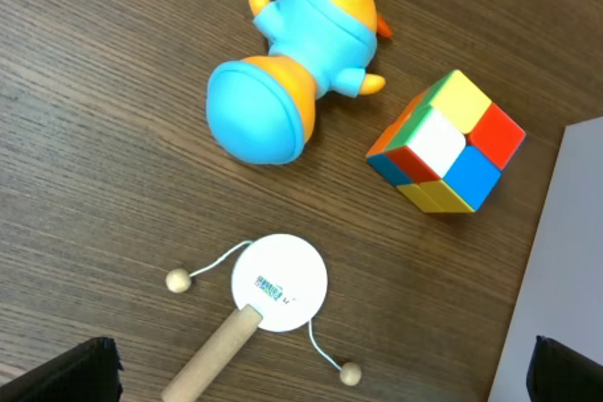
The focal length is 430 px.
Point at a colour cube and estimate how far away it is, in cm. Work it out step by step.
Location: (441, 154)
Edge pixels: (407, 196), (492, 102)
Span in the image = √((492 − 407)² + (196 − 102)²) = 127 px
Physical span ≈ 6.5 cm
Distance = focal length × physical span / span in the image = 430 × 6.5 / 127 = 22.0 cm
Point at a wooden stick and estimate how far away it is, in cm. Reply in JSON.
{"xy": [238, 327], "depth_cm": 21.0}
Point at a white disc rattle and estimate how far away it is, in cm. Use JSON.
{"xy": [279, 277], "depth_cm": 22.1}
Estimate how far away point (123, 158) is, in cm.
21.3
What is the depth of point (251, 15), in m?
0.233
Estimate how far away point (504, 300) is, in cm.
26.7
